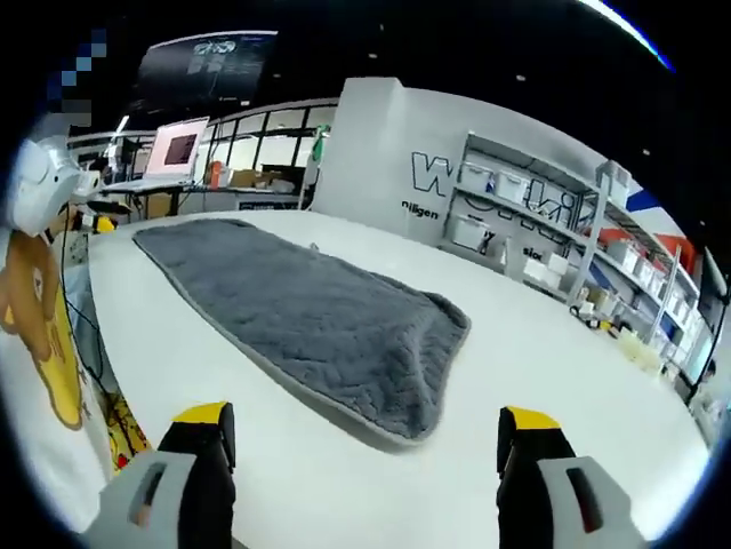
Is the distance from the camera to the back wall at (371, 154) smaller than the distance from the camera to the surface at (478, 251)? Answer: No.
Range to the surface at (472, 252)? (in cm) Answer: Its depth is about 206.0 cm.
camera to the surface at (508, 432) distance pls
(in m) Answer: It's roughly 0.077 m from the lens.
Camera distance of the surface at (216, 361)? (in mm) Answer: It's roughly 172 mm from the lens.
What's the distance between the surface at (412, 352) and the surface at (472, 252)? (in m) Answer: About 2.097 m apart.
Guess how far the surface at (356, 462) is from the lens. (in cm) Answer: Roughly 12.8 cm.
